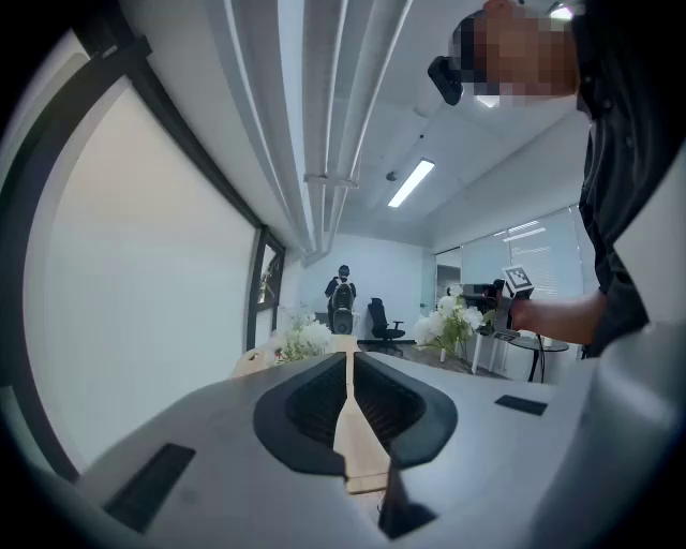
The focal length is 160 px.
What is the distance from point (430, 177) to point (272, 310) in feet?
10.88

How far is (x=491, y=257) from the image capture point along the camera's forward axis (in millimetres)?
2090

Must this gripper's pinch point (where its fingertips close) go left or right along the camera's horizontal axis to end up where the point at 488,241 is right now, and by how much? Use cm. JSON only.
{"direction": "right", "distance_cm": 239.5}

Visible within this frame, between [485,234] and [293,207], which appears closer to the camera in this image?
[293,207]

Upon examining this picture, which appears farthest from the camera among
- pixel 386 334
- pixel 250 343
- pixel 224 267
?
pixel 386 334

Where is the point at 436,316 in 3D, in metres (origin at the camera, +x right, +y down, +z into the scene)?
(0.206, 0.097, 0.327)

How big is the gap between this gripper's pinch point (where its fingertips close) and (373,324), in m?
3.10

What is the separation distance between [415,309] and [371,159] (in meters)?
2.96

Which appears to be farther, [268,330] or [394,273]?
[394,273]

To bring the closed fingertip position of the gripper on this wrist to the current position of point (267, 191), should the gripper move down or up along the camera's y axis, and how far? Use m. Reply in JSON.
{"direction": "up", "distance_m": 0.597}

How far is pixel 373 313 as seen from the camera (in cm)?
302.9

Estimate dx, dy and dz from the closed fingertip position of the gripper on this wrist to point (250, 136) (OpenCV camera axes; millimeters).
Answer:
(-426, -664, 422)

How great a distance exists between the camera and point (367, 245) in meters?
3.42

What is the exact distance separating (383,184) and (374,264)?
1569 millimetres

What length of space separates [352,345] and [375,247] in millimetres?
2586

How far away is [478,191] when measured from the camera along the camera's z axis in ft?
7.11

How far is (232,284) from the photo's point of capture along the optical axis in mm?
1174

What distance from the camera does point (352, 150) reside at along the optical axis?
0.82 metres

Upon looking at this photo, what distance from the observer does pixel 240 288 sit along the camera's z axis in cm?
132.0

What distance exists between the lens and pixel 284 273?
2.31m

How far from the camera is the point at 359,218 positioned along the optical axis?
3499 millimetres

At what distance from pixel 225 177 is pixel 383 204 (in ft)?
10.13

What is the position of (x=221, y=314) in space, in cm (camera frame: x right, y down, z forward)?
(-93.6, 31.4, 104.3)

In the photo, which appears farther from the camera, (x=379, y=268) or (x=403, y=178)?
(x=379, y=268)

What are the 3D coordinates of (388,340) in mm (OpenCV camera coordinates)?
(890, 1348, 3064)

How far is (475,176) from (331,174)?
8.692 feet

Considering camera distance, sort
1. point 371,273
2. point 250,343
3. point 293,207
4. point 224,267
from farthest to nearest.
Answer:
point 371,273
point 293,207
point 250,343
point 224,267
